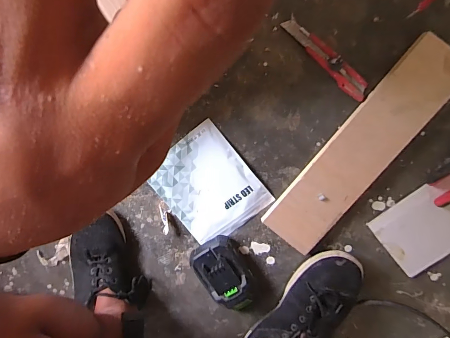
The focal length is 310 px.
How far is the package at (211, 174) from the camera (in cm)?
56.0
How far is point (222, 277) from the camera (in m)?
0.530
